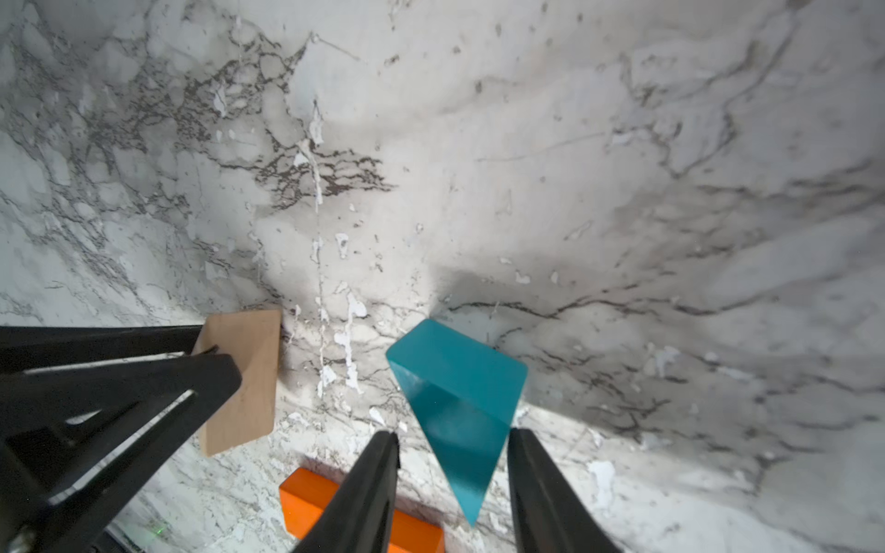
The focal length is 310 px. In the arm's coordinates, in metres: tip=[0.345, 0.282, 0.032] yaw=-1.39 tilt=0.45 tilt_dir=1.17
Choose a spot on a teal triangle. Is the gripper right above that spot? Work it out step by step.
Teal triangle: pixel (454, 398)
Spot straight below the gripper: (446, 451)
Gap right in the picture ≈ 0.004 m
Gap up in the picture ≈ 0.021 m
Picture right, in the arm's axes = (cos(yaw), sin(yaw)) = (cos(-1.39), sin(-1.39)) = (0.180, -0.984)
Picture up, in the arm's axes = (-sin(yaw), cos(yaw)) = (0.984, 0.180)
Move = gap right × picture right + gap up × picture up = 0.004 × (0.180, -0.984) + 0.021 × (0.984, 0.180) = (0.021, 0.000) m
Goal = tip + move = (0.345, 0.282) + (0.021, 0.000) = (0.366, 0.282) m
Length of the move = √(0.021² + 0.000²) = 0.021 m
Lined up (within 0.02 m)? 0.021 ≥ 0.02, so no
